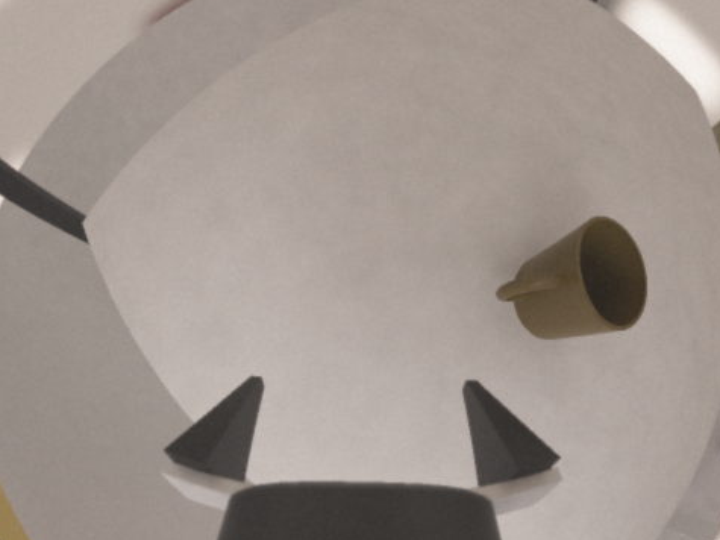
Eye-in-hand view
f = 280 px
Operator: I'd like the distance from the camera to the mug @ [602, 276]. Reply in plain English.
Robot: Along the camera's viewing axis, the mug @ [602, 276] is 18.2 centimeters out.
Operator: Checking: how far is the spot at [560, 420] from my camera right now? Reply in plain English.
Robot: Measured from the camera, the spot at [560, 420] is 19.0 centimeters away.
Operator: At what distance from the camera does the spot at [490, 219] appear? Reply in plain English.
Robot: The spot at [490, 219] sits 24.5 centimeters from the camera.
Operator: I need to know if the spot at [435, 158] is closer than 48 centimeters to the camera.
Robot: Yes
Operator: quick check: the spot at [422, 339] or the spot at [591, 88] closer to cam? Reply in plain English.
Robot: Of the spot at [591, 88] and the spot at [422, 339], the one nearer the lens is the spot at [422, 339].
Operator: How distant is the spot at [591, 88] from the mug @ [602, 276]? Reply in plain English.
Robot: A straight line from the mug @ [602, 276] to the spot at [591, 88] would be 40.8 centimeters long.
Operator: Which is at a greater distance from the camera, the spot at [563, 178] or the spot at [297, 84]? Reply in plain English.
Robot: Between the spot at [563, 178] and the spot at [297, 84], the one lying at greater depth is the spot at [297, 84].
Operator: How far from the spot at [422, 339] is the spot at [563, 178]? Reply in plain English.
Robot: A straight line from the spot at [563, 178] to the spot at [422, 339] would be 24.7 centimeters long.
